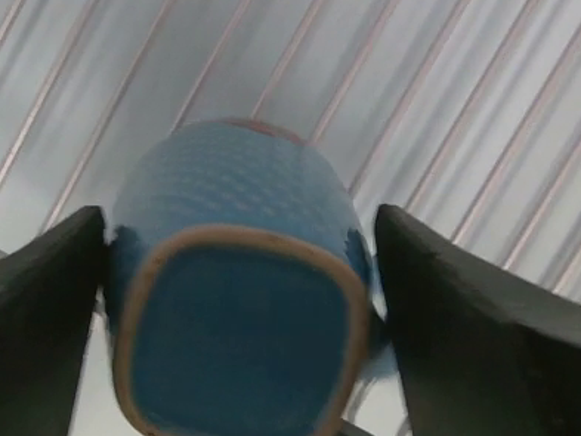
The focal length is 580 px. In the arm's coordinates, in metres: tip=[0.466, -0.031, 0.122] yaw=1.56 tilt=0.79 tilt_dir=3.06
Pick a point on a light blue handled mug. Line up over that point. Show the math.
Light blue handled mug: pixel (237, 302)
Where the gripper would land: (240, 219)
Gap right in the image: about -0.003 m
Gap up in the image: about -0.007 m
Image right, in the arm's axes = (cos(yaw), sin(yaw)) = (cos(1.56), sin(1.56)) = (0.011, 1.000)
Image up, in the arm's axes = (-sin(yaw), cos(yaw)) = (-1.000, 0.011)
Move = gap right * image right + gap up * image up = -0.003 * (0.011, 1.000) + (-0.007) * (-1.000, 0.011) = (0.007, -0.003) m
Goal = tip + move = (0.466, -0.031) + (0.007, -0.003) = (0.473, -0.034) m
Length of the move = sqrt(0.007^2 + (-0.003)^2) = 0.008 m
Lined up to begin with (within 0.02 m)? 0.008 < 0.02, so yes
